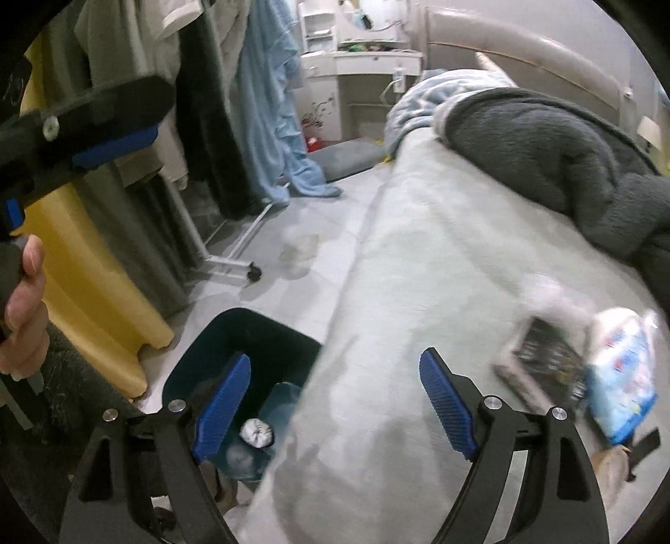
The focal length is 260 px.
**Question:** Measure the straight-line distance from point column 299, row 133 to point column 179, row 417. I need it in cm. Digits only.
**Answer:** 126.8

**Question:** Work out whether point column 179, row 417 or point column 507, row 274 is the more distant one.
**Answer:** point column 507, row 274

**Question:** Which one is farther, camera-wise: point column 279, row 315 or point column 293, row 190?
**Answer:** point column 293, row 190

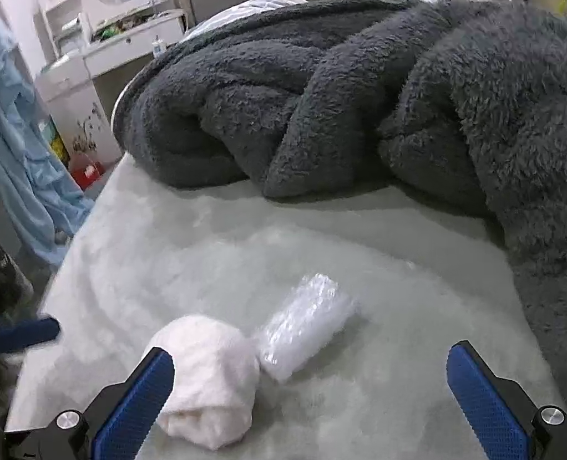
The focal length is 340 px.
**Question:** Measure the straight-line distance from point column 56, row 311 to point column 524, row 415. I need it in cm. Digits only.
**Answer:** 35.2

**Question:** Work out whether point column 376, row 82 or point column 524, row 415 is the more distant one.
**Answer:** point column 376, row 82

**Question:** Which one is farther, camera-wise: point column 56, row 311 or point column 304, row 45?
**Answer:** point column 304, row 45

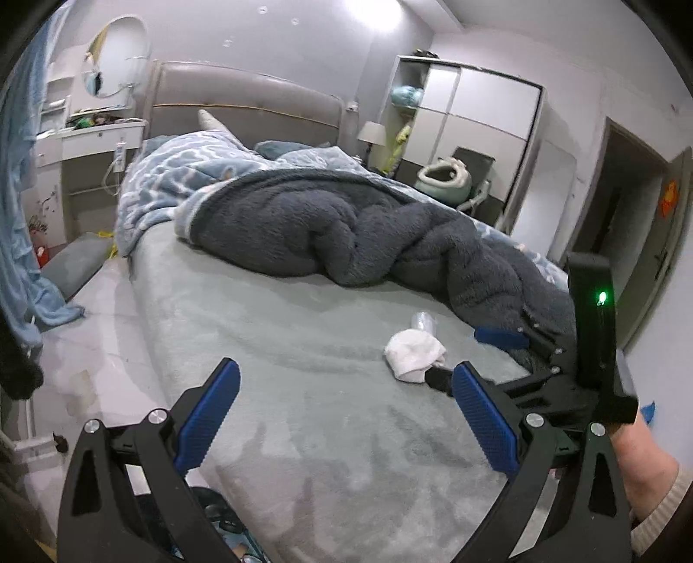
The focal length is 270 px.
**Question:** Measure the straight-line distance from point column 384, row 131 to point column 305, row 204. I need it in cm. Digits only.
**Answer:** 228.0

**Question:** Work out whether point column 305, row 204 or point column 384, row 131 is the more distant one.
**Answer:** point column 384, row 131

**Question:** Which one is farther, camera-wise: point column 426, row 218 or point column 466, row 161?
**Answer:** point column 466, row 161

